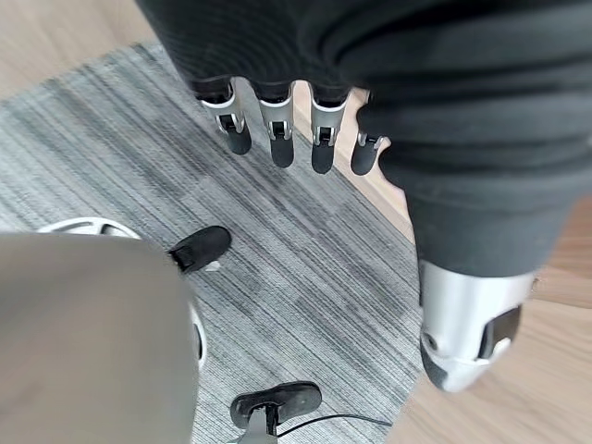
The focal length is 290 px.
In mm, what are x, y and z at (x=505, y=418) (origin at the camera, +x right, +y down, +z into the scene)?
(305, 272, 436)

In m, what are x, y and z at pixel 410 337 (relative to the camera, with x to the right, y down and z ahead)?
(0.250, 0.231, 0.674)

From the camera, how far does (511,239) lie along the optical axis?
0.167ft

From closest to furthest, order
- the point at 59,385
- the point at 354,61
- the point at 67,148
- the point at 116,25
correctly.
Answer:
the point at 354,61 < the point at 59,385 < the point at 116,25 < the point at 67,148

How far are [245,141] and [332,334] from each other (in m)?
0.55

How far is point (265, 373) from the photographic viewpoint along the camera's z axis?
0.61m

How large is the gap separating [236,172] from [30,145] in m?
0.38

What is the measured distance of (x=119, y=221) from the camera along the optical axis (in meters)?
0.58

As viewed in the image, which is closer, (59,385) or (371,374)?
(59,385)

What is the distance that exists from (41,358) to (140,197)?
0.53 metres

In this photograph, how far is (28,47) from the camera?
0.44 meters

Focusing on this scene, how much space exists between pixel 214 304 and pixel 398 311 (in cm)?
41.1

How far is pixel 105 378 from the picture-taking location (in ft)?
0.42

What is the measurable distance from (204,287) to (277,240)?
0.579 ft

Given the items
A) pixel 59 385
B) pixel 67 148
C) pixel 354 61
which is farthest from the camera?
pixel 67 148

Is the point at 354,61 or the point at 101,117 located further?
the point at 101,117

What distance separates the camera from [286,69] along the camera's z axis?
0.234 ft

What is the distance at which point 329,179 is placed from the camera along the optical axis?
0.66 metres

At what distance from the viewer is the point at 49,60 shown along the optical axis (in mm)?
478

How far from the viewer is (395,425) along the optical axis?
1.997 feet

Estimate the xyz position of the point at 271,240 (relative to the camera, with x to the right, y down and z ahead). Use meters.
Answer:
(-0.067, 0.007, 0.627)

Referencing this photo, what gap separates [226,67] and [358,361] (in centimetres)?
67.2

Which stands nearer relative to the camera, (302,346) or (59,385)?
(59,385)
